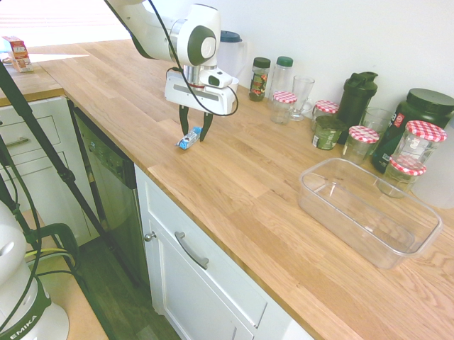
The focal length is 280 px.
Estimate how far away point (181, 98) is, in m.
0.780
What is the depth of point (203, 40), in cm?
59.4
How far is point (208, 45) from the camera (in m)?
0.622
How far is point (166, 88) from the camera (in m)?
0.787
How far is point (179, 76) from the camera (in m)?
0.764
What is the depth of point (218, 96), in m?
0.735
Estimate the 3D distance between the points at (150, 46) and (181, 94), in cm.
17.6
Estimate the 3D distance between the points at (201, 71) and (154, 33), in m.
0.144
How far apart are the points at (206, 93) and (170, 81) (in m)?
0.114
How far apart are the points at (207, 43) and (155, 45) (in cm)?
11.4
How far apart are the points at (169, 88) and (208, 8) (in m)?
0.236
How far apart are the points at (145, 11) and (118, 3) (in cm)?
12.9
